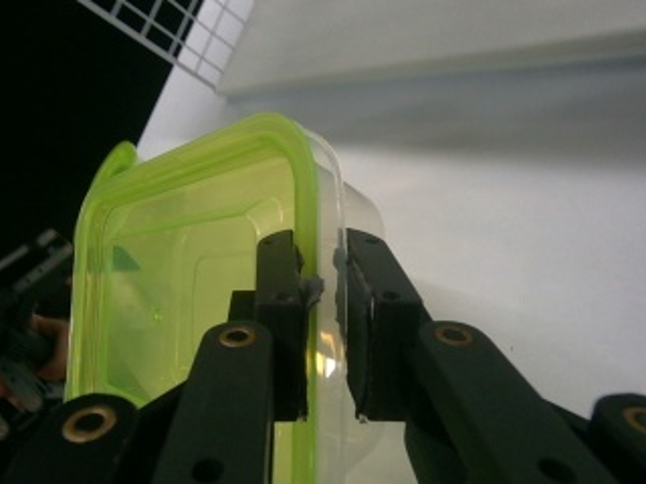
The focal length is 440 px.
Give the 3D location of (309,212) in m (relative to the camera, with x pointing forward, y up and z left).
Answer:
(0.106, 0.007, 0.003)

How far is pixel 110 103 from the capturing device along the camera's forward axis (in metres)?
1.115

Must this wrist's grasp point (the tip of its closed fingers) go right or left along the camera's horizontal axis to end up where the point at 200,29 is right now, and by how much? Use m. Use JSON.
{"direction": "left", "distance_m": 0.141}

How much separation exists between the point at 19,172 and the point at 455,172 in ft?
3.869

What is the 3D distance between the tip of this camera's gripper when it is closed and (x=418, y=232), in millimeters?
101

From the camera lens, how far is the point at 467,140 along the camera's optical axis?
20.1 cm

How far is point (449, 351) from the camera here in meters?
0.069

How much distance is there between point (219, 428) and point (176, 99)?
0.495 metres

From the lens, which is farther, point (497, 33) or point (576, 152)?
point (497, 33)

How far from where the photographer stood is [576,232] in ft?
0.521

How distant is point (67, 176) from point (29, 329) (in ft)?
3.115

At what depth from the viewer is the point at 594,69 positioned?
0.173 meters

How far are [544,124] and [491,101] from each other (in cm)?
2.8

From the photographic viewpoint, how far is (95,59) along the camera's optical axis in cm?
106.6

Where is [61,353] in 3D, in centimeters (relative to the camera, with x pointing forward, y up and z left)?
(33.8, -9.2, 21.3)

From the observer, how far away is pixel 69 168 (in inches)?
43.43

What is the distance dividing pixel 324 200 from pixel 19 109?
1.196 metres

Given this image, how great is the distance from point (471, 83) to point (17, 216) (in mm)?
1205

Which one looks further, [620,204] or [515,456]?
[620,204]

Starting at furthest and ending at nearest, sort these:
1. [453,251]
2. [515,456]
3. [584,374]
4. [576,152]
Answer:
[453,251] > [576,152] > [584,374] > [515,456]

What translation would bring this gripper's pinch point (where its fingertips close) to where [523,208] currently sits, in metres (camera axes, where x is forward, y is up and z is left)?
(0.061, 0.019, -0.078)

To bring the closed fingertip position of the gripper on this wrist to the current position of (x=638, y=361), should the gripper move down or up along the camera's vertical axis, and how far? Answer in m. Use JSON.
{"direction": "down", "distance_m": 0.028}

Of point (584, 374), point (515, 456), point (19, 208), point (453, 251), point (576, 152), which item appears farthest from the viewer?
point (19, 208)

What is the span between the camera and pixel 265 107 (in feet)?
1.110

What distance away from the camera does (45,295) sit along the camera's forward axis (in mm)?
310

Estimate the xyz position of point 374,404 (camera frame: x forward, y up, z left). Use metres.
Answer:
(0.081, -0.029, -0.009)

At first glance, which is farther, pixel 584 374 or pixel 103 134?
pixel 103 134
